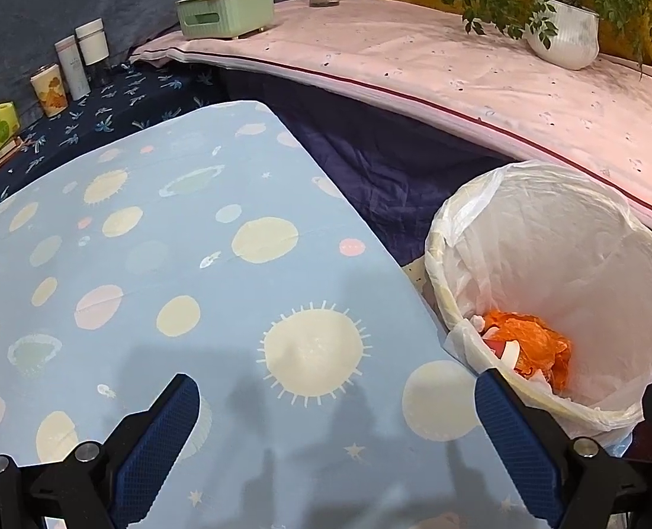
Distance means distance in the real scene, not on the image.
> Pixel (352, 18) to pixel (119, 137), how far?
0.606 meters
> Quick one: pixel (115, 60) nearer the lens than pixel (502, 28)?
no
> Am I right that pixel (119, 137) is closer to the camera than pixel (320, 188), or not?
no
